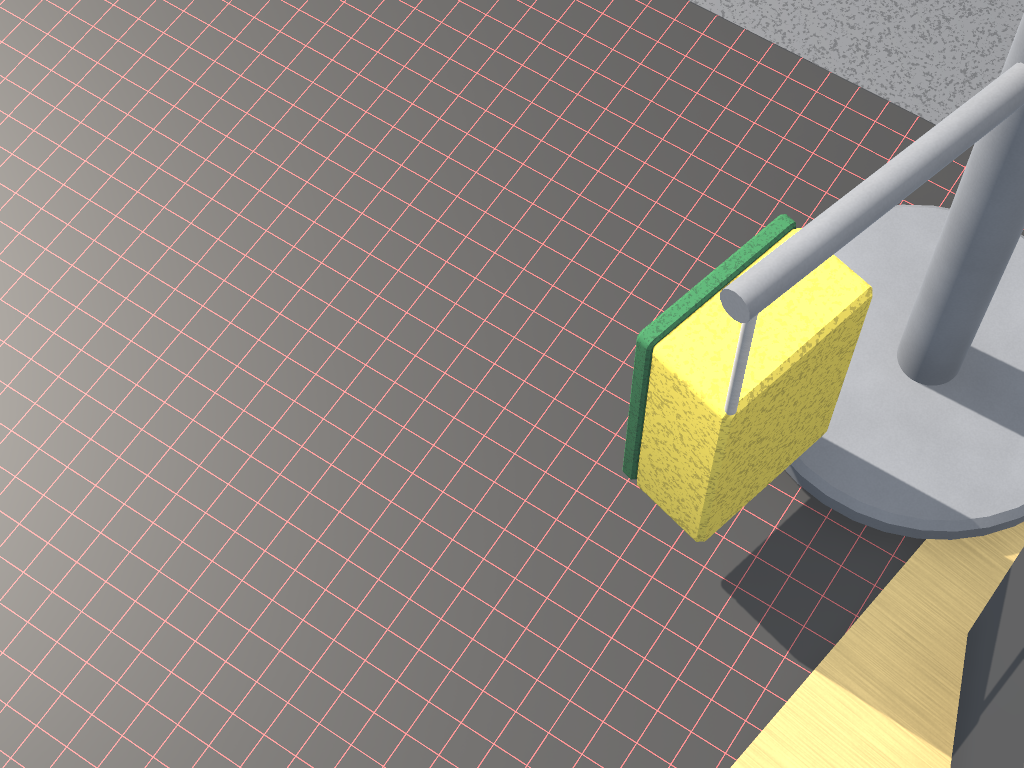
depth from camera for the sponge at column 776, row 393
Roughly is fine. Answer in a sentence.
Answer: Its depth is about 55 cm.
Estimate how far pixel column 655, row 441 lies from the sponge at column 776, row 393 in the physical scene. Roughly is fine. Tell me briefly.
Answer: Close to 5 cm.
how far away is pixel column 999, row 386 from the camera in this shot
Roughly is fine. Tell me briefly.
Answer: 67 cm, roughly.
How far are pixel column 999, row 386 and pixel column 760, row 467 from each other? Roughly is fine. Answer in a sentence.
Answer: My estimate is 13 cm.
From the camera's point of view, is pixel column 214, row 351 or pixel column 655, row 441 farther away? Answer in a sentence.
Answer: Pixel column 214, row 351 is more distant.
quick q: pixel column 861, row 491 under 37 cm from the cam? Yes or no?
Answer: No.
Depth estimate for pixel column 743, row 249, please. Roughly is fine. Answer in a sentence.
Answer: It's about 55 cm away.
